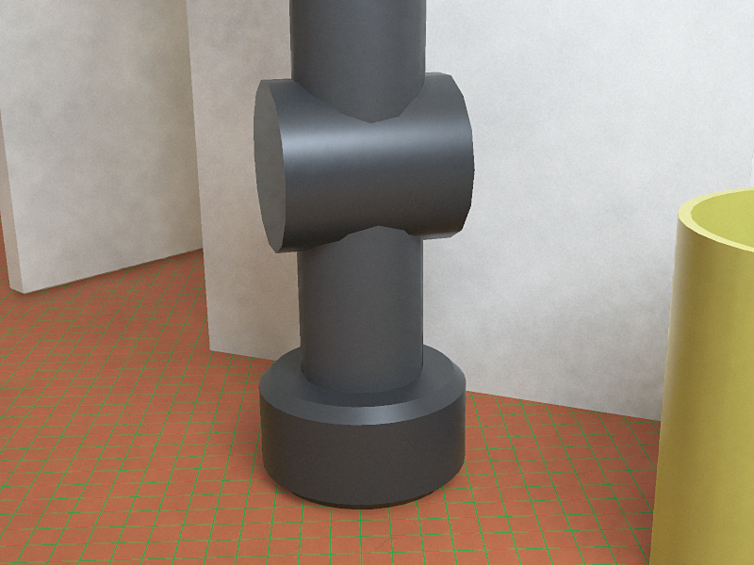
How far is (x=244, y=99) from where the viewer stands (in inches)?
15.85

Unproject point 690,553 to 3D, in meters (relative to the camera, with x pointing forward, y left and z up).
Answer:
(0.250, -0.078, -0.067)

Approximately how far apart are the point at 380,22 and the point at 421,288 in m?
0.087

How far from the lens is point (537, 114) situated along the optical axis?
0.357 m

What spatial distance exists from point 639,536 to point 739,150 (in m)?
0.131

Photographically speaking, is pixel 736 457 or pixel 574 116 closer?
pixel 736 457

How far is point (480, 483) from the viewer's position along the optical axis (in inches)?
12.98

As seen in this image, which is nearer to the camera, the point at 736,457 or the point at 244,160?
the point at 736,457

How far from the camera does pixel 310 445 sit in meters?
0.308

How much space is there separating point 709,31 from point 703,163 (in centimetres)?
4.3

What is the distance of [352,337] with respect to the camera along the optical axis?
30.8 cm

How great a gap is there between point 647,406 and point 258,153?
0.561 ft

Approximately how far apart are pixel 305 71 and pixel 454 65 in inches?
3.59

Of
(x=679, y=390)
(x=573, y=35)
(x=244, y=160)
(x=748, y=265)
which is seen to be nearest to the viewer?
(x=748, y=265)

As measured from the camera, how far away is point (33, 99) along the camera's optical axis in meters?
0.499

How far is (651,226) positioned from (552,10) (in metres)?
0.082

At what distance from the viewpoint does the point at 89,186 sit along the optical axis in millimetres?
532

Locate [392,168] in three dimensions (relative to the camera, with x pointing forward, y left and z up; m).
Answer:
(0.288, -0.004, 0.033)

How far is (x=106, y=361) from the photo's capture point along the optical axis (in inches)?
17.13

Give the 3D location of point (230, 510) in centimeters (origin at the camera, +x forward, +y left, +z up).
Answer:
(31.5, 4.6, -7.1)

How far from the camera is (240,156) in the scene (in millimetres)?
411

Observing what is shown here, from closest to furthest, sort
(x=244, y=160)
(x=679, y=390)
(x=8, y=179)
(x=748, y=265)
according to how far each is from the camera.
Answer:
(x=748, y=265) → (x=679, y=390) → (x=244, y=160) → (x=8, y=179)
